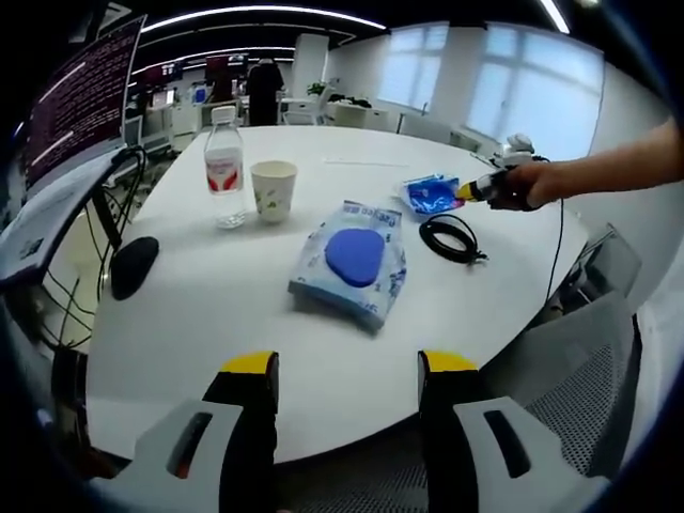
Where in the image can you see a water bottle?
[223, 166]

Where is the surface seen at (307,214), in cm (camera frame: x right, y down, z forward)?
(-6.7, -6.5, 36.0)

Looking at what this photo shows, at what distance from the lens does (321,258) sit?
26.5 cm

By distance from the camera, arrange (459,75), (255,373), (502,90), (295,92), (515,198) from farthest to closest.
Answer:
(295,92)
(459,75)
(502,90)
(515,198)
(255,373)

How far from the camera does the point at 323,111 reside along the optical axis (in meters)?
2.177

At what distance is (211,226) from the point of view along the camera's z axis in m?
0.300

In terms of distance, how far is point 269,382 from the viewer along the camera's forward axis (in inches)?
3.27

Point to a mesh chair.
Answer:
(577, 363)

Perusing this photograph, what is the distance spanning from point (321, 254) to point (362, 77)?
537.6cm

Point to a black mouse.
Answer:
(134, 266)

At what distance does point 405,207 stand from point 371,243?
0.175 m

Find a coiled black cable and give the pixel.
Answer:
[450,237]

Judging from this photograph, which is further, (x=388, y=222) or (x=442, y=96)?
(x=442, y=96)

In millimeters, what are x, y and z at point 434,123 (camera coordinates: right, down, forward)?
(730, -1110, 1582)

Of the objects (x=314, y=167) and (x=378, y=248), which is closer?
(x=378, y=248)

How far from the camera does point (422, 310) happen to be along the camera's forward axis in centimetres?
24.8

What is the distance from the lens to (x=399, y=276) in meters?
0.273

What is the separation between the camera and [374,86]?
3.716 m

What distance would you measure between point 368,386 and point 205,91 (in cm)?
598.9

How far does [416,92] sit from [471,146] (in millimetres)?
1582

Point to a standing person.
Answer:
[261,94]

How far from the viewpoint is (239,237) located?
0.952ft

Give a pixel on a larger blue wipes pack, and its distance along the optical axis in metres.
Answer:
(353, 260), 0.275 metres
